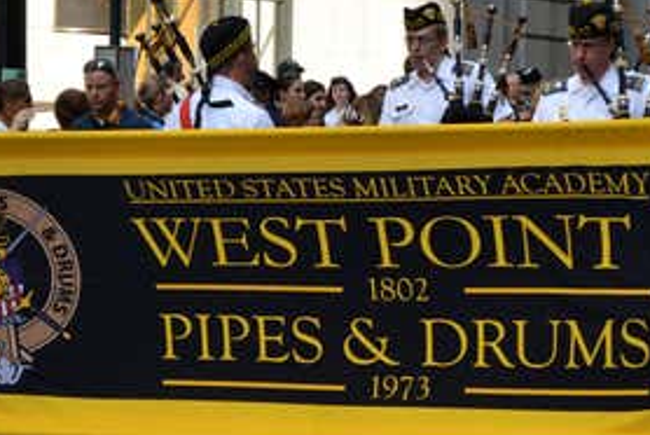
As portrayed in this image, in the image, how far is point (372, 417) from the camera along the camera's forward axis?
8.44 meters

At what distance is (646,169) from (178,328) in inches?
64.4

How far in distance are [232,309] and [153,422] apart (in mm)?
444

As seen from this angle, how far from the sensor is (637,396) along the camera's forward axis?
26.4 feet

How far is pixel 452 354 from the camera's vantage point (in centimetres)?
837

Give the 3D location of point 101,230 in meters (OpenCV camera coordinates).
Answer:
(-0.70, 0.04, 8.90)

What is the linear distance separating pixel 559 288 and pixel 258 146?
1.06m

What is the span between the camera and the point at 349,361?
27.9 feet

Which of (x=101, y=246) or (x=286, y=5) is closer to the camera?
(x=101, y=246)

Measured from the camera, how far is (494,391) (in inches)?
327

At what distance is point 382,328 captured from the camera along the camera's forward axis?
847cm

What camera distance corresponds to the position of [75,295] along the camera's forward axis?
894 cm

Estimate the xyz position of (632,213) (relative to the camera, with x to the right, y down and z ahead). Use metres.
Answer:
(0.88, -0.01, 8.09)

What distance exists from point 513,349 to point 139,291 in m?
1.29

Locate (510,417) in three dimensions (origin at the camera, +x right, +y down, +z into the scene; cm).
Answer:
(54, 58, 827)

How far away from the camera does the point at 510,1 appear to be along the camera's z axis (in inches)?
1336

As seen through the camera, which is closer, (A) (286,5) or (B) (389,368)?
(B) (389,368)

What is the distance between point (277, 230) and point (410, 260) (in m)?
0.45

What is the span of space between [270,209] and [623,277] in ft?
3.80

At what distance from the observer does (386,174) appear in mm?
8421
